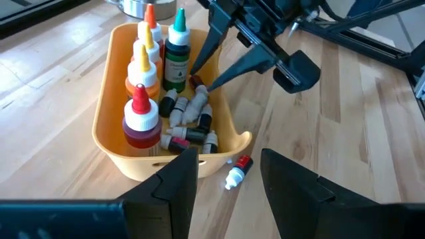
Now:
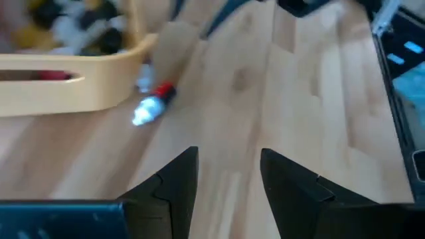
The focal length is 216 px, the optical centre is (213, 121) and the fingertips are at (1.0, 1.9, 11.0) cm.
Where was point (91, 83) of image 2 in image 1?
[207, 164]
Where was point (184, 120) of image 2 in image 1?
[258, 186]
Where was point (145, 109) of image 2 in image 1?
[232, 177]
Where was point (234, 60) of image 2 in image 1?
[290, 131]
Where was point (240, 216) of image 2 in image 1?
out of view
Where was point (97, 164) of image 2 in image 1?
[202, 219]
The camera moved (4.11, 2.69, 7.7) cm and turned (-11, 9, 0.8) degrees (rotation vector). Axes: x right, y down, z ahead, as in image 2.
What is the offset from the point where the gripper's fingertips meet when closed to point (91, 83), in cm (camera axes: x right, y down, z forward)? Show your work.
Same point in image 1: (207, 164)
Lens distortion: small
Without the rotation = (207, 164) rotated by (11, -9, -0.8) degrees = (173, 123)
Parallax in x = 173 - 91 = 82 px
Pixels from centre = 173 - 213 = -40 px
Depth = (focal length · move right - pixels from centre · move ahead) / parallax = (216 · 4.11 - (-40) · 7.7) / 82 = (887.76 - (-308)) / 82 = 1195.76 / 82 = 14.6 cm
Right of the camera = (x - centre x) · depth / focal length = (91 - 213) · 14.6 / 216 = -8.2 cm
Down from the camera = (y - centre y) · depth / focal length = (83 - 121) · 14.6 / 216 = -2.6 cm
From the fingertips = (right, down, depth) - fingertips = (-8.2, -2.6, 14.6) - (1.0, 1.9, 11.0) = (-9.2, -4.5, 3.6) cm
Between the fingers? no
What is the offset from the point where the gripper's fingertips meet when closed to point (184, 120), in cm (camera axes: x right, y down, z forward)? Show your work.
Same point in image 1: (258, 186)
Lens distortion: small
Without the rotation = (258, 186) rotated by (11, -9, -0.8) degrees = (223, 141)
Parallax in x = 223 - 184 = 39 px
Pixels from centre = 223 - 213 = 10 px
Depth = (focal length · move right - pixels from centre · move ahead) / parallax = (216 · 4.11 - 10 · 7.7) / 39 = (887.76 - 77) / 39 = 810.76 / 39 = 20.8 cm
Right of the camera = (x - centre x) · depth / focal length = (184 - 213) · 20.8 / 216 = -2.8 cm
Down from the camera = (y - centre y) · depth / focal length = (120 - 121) · 20.8 / 216 = -0.1 cm
From the fingertips = (right, down, depth) - fingertips = (-2.8, -0.1, 20.8) - (1.0, 1.9, 11.0) = (-3.8, -2.0, 9.8) cm
Between the fingers? no
